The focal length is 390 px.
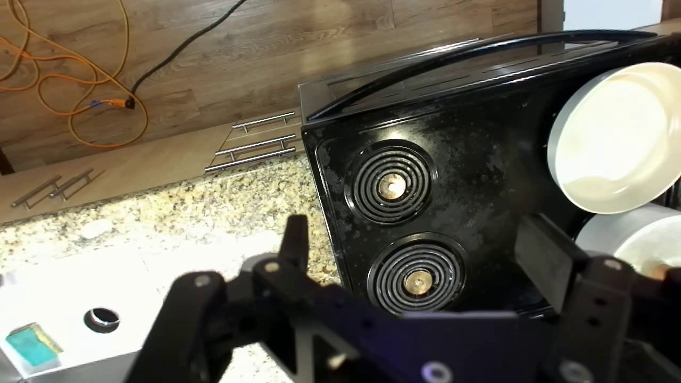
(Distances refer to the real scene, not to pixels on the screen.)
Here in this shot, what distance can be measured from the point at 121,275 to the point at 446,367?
920 millimetres

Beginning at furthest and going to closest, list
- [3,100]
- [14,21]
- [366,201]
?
[3,100], [14,21], [366,201]

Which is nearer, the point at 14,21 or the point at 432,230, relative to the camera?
the point at 432,230

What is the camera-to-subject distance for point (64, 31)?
4.441 feet

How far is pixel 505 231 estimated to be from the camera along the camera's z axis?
84.7 cm

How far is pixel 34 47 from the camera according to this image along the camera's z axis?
1.362 meters

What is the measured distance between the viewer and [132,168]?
1043 mm

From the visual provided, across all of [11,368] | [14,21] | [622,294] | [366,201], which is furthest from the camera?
[14,21]

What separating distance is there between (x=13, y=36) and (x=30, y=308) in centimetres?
97.6

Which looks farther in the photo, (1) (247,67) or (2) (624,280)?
(1) (247,67)

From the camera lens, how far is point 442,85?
0.766m

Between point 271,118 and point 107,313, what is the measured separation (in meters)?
0.742

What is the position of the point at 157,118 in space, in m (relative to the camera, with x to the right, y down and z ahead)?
(-0.709, -0.281, 1.496)

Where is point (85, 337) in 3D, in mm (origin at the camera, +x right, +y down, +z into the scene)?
(-672, 380, 1021)

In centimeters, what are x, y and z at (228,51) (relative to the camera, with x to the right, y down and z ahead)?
(-42.1, -51.8, 144.0)

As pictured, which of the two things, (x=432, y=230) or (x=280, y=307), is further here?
(x=432, y=230)

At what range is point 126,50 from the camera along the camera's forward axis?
1399 millimetres

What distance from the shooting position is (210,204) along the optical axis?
0.793 meters

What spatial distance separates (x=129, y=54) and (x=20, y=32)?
34.6 cm

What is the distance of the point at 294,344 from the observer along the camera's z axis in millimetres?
101

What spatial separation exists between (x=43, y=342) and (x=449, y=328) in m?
1.267

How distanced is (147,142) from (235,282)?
158.9 cm

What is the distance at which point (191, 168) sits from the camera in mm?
874
